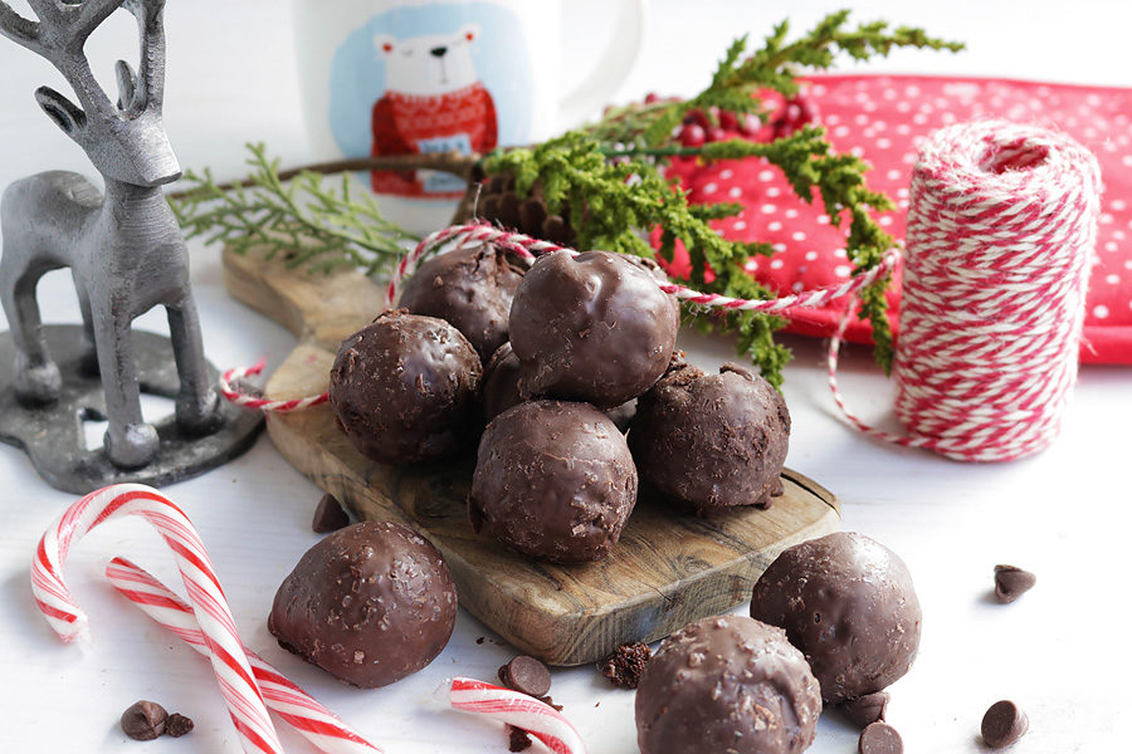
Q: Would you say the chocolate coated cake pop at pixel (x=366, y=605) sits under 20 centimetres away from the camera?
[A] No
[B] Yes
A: A
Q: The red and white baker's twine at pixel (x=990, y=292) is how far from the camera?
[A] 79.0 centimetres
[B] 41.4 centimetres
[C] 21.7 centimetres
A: B
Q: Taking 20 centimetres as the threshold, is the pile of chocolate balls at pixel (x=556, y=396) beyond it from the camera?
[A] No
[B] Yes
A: B
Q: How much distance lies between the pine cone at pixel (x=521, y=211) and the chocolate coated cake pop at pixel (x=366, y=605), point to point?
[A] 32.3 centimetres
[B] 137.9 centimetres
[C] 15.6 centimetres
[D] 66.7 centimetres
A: C
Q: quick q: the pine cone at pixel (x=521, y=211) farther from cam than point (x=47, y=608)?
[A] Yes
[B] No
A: A
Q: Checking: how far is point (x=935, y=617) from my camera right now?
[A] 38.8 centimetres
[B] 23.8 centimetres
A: A
